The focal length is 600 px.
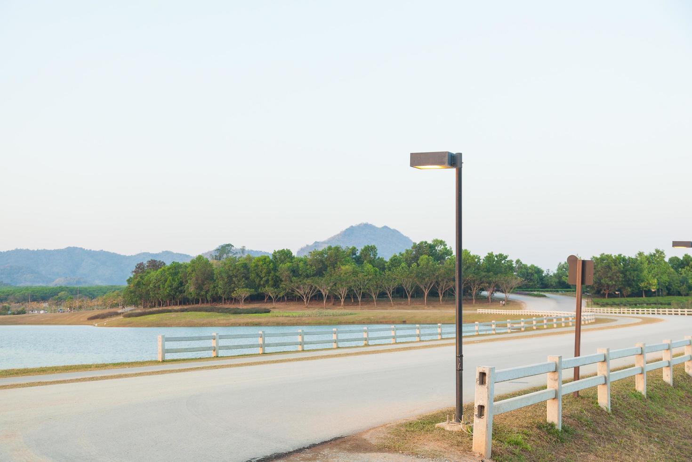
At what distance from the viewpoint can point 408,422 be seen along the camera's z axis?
1005cm

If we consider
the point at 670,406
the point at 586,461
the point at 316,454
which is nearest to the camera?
the point at 316,454

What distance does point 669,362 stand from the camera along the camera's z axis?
1584 cm

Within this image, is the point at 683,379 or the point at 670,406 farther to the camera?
the point at 683,379

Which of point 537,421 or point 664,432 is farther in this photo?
point 664,432

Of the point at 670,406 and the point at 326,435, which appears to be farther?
the point at 670,406

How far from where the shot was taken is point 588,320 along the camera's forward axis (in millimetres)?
57188

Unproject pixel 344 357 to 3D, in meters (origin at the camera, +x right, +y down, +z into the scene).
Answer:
(-0.06, 4.85, 23.25)

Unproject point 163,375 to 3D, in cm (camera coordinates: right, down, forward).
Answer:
(-524, 412, 1728)

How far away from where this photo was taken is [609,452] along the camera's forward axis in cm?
1027

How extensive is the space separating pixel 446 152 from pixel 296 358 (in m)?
14.4

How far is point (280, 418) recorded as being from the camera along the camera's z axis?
10422 millimetres

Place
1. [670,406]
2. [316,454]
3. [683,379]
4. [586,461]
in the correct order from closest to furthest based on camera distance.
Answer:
[316,454] < [586,461] < [670,406] < [683,379]

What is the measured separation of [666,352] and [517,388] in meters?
5.07

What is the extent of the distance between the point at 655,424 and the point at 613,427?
2088 millimetres

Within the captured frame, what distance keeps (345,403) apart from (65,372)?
11.2 m

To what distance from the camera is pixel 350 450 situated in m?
8.22

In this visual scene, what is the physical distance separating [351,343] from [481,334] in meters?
13.6

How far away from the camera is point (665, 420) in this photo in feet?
43.6

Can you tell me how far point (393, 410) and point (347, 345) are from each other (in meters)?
35.7

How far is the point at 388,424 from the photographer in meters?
9.86

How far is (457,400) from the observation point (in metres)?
9.61

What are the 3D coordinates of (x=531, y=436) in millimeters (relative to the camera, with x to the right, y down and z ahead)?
(2904, 3213, 9438)
